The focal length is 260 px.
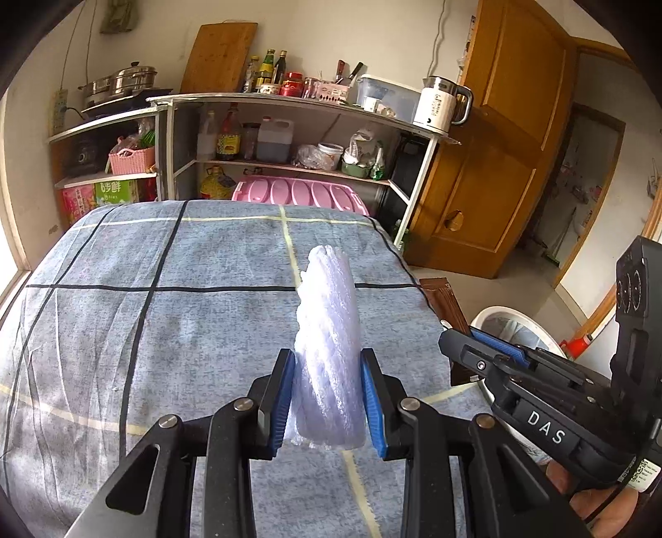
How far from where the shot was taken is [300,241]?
350mm

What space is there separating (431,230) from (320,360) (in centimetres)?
129.9

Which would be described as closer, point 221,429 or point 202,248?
point 221,429

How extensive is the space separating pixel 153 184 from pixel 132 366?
1165mm

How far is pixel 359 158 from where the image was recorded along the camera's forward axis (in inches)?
42.85

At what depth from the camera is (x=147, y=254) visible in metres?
0.266

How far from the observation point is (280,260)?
0.312 metres

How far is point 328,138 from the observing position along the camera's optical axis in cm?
115.2

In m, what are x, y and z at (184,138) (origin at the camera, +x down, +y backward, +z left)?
(-0.644, -0.817, 0.614)

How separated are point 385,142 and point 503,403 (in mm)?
1381

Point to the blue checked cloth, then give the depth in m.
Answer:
(166,311), 0.213 m

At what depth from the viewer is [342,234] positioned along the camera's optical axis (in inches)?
15.30

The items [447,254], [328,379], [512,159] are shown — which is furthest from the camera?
[447,254]

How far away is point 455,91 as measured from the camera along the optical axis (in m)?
0.642

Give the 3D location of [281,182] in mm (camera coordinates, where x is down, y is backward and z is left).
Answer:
(-481, -1061, 210)

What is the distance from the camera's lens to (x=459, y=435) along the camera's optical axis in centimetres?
6.3

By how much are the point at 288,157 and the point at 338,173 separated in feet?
0.824

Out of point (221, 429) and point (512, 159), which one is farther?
point (512, 159)
